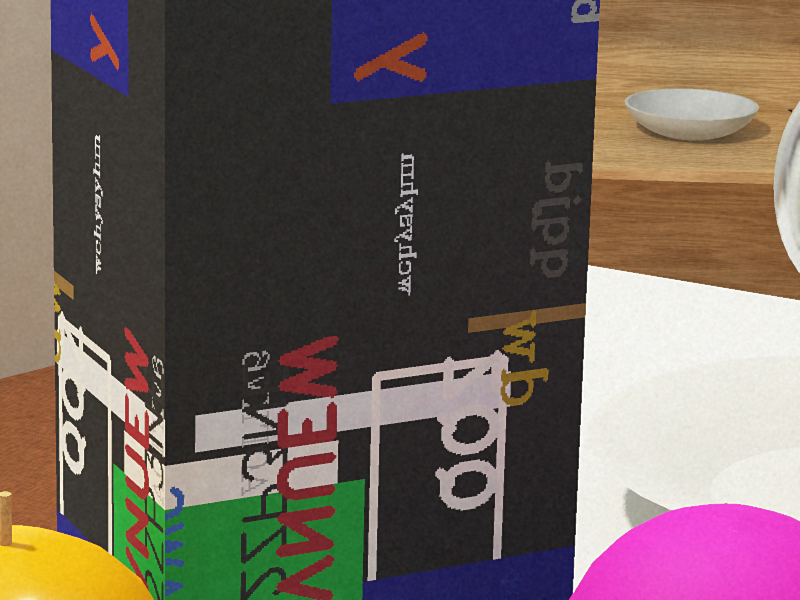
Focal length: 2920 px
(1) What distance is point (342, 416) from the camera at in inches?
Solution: About 23.3 in
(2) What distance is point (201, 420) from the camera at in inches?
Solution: About 22.8 in
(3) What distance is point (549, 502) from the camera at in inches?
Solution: About 24.5 in
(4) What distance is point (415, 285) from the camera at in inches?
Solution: About 23.3 in
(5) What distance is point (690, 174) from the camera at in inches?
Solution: About 94.7 in
